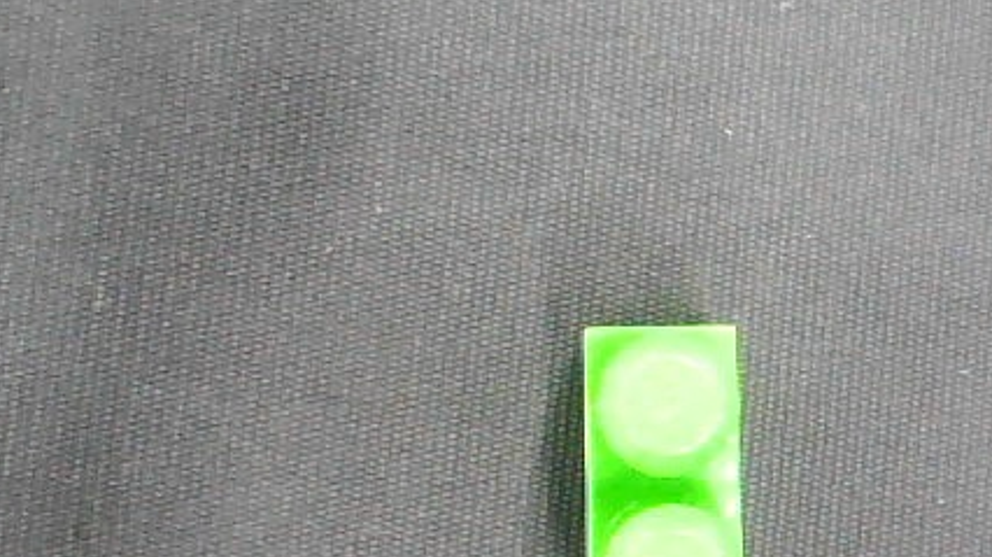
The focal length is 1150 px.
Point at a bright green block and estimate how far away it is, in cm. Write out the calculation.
Location: (662, 381)
Edge pixels: (588, 488), (739, 484)
Apparent size = √((739 − 588)² + (488 − 484)²) = 151 px
True size ≈ 2.8 cm
Distance = focal length × true size ÷ apparent size = 1150 × 2.8 ÷ 151 = 21.3 cm
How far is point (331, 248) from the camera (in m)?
0.25
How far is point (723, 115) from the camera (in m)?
0.26
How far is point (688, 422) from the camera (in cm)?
20.1
